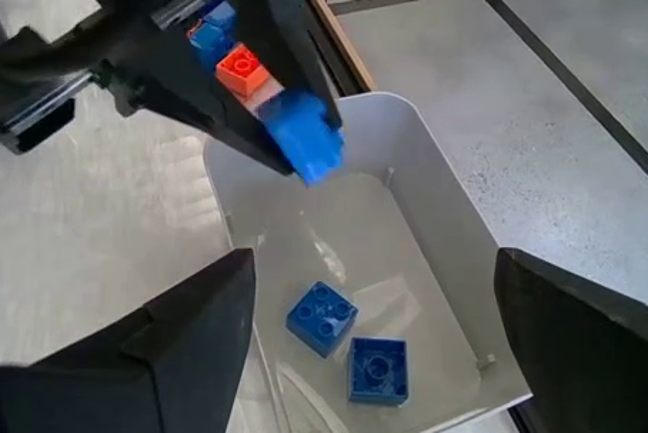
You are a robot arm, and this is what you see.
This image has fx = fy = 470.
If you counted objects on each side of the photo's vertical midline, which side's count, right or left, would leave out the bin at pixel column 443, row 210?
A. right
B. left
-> B
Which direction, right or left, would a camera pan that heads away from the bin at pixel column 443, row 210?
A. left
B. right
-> A
